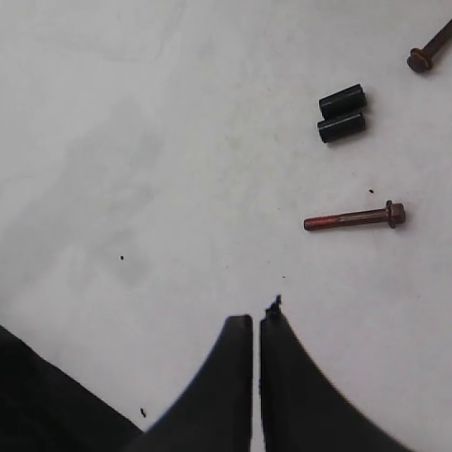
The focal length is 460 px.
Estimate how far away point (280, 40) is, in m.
0.42
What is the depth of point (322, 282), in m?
0.35
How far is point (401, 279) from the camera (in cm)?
32.9
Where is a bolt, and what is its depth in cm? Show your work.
Location: (393, 216)
Endpoints: (322, 217), (404, 214)
Apparent size = sqrt((404 - 322)^2 + (217 - 214)^2) = 82 px
True size: about 6.2 cm
Depth = focal length * true size / apparent size = 460 * 6.2 / 82 = 34.8 cm
